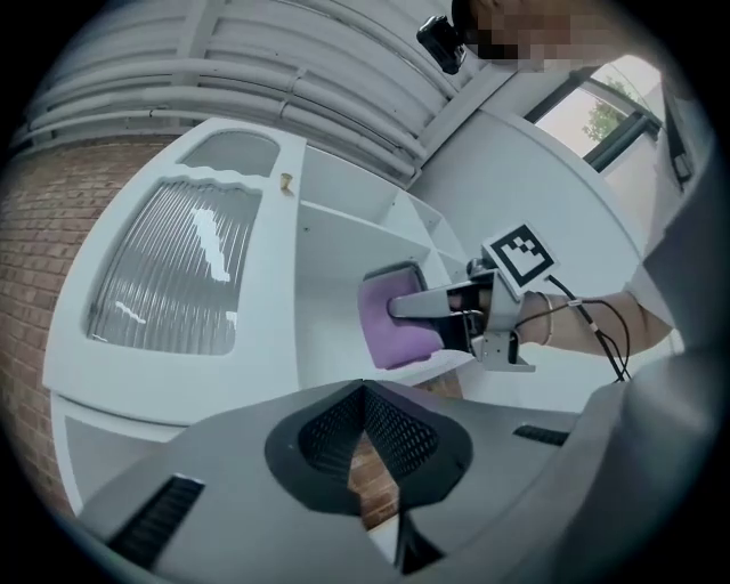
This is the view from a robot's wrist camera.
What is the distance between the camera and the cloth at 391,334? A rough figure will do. About 0.20 m
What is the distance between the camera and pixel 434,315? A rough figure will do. About 0.18 m
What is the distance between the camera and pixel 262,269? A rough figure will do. About 0.18 m
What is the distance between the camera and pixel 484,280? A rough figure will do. About 0.15 m
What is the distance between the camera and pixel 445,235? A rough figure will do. About 0.77 m
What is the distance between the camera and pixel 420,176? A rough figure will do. About 1.29 m
